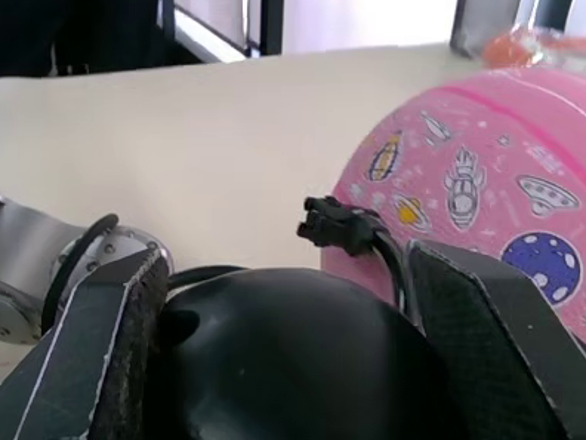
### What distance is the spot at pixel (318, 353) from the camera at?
about 75 millimetres

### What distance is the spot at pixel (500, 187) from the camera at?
about 208 millimetres

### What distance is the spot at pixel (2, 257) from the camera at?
about 249 millimetres

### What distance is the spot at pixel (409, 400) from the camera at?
about 75 millimetres

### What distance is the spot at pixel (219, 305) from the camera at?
about 83 millimetres

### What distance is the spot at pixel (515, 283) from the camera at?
about 77 millimetres

